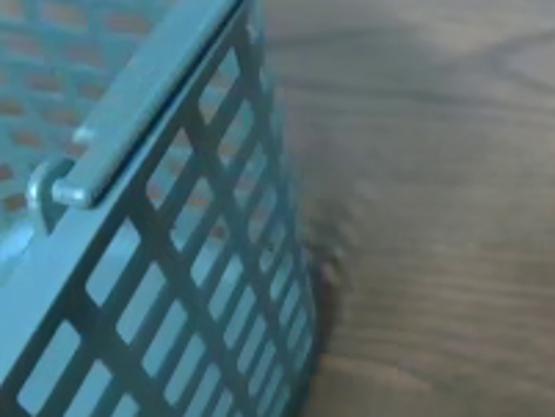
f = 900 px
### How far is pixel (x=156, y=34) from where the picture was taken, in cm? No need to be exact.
approximately 26 centimeters

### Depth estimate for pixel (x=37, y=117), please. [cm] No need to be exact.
approximately 51 centimeters

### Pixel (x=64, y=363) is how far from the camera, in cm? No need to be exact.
approximately 26 centimeters

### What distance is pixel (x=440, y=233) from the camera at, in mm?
approximately 537 millimeters

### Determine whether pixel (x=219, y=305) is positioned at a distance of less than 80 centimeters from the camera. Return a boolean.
true

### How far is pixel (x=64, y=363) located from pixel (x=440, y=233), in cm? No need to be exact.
approximately 32 centimeters

